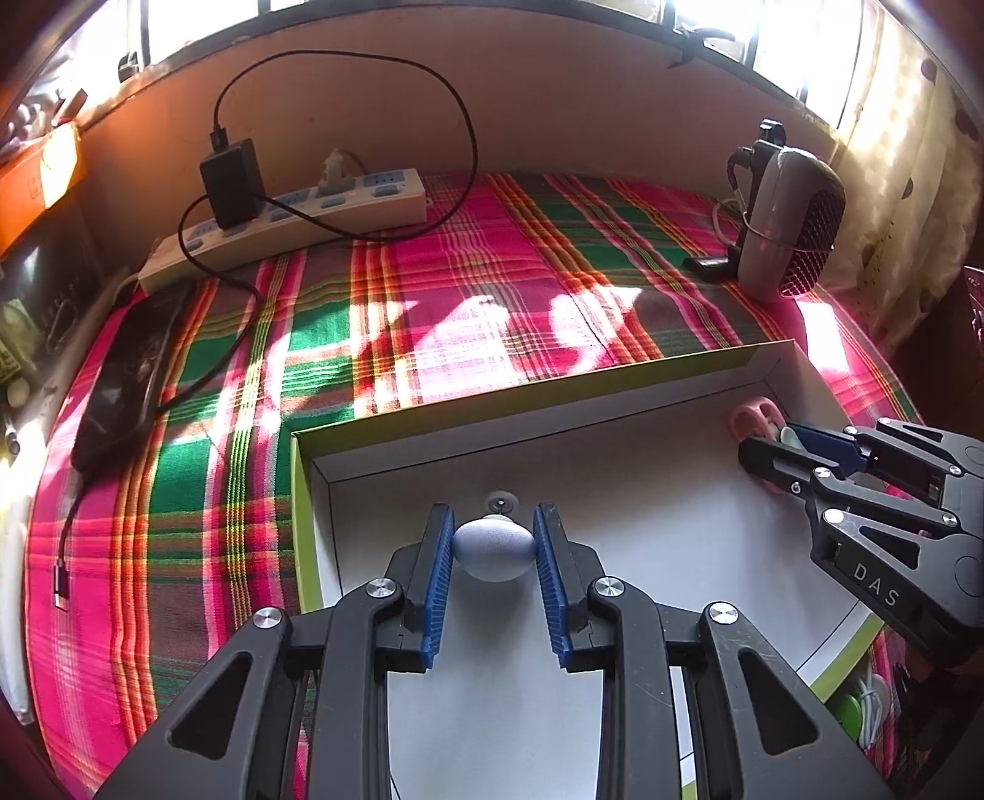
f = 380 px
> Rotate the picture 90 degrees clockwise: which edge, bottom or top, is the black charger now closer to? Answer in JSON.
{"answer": "top"}
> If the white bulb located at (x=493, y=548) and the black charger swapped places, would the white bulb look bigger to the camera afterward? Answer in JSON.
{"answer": "no"}
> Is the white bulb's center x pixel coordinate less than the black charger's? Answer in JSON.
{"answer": "no"}
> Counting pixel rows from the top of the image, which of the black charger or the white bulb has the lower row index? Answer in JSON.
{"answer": "the black charger"}
